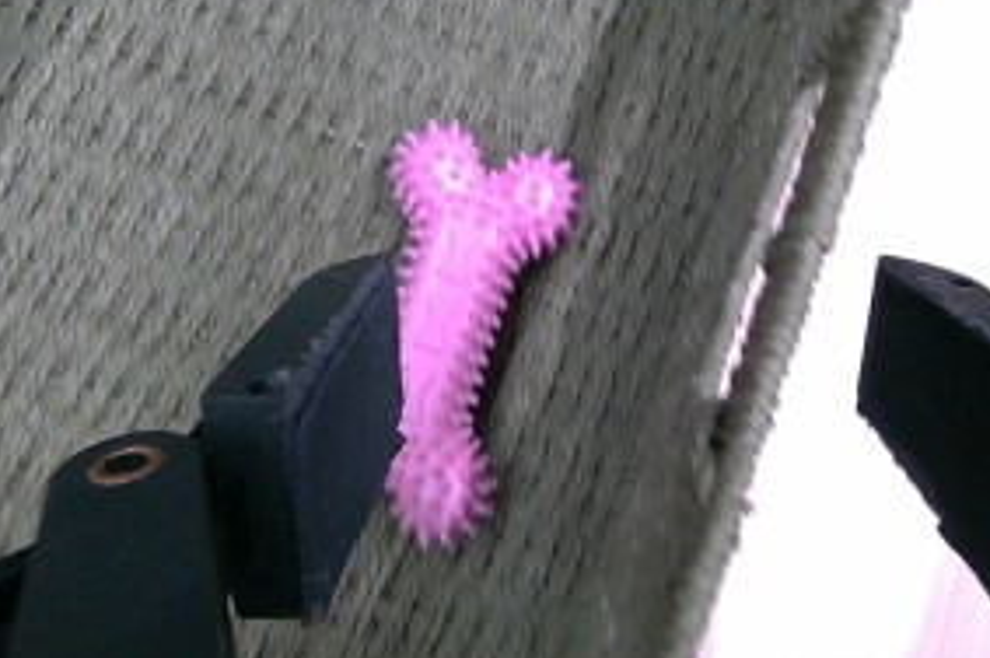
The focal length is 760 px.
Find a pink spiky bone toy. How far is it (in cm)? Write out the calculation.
Position in the image: (460, 320)
Edges: (393, 513), (487, 169)
Span in pixels = sqrt((487 - 393)^2 + (513 - 169)^2) = 357 px
Physical span ≈ 10.0 cm
Distance = focal length * physical span / span in pixels = 760 * 10.0 / 357 = 21.3 cm
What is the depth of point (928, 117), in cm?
27.0
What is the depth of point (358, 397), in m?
0.087
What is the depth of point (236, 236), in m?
0.240
